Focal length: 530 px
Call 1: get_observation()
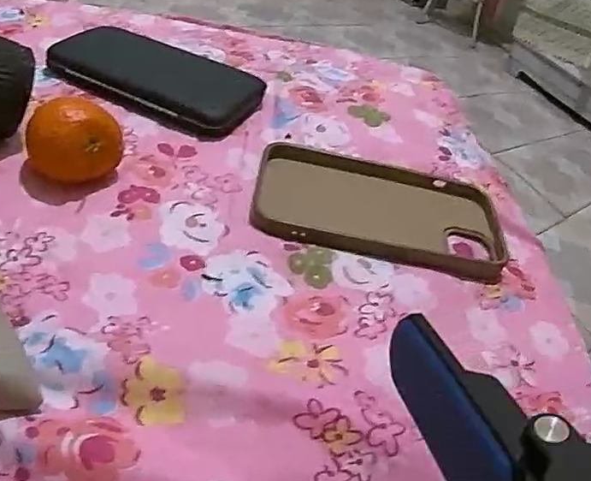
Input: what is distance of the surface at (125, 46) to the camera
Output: It's roughly 0.36 m from the lens.
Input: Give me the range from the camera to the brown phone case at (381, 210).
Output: Depth: 0.30 m.
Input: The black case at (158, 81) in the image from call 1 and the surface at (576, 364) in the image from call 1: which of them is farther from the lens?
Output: The black case at (158, 81) in the image from call 1, I'd say.
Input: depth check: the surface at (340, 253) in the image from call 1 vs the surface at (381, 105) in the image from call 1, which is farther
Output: The more distant is the surface at (381, 105) in the image from call 1.
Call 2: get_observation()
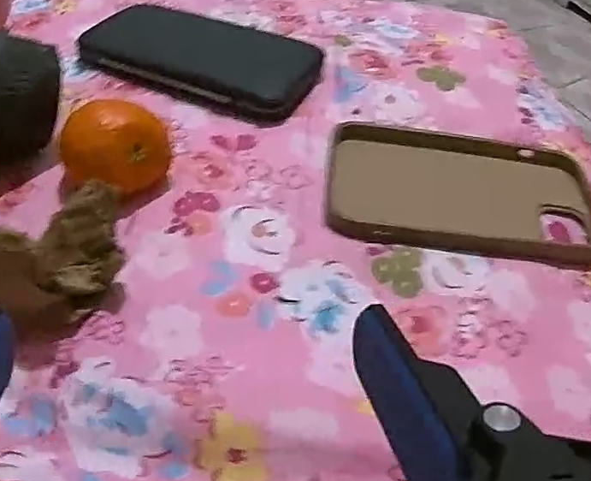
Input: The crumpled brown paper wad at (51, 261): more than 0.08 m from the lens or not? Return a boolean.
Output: true
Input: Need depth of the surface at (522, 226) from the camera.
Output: Roughly 0.25 m from the viewpoint.
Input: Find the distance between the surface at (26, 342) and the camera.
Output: 0.17 m.
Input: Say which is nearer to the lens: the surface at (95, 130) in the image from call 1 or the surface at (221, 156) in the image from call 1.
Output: the surface at (95, 130) in the image from call 1
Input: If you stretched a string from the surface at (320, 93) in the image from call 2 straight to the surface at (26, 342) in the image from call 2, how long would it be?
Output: Roughly 0.22 m in a straight line.
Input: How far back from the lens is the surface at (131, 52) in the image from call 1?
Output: 0.35 m or so.
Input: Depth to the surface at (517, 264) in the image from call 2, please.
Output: The depth is 0.23 m.
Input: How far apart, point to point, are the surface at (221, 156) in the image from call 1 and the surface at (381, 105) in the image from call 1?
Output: Just about 0.16 m.
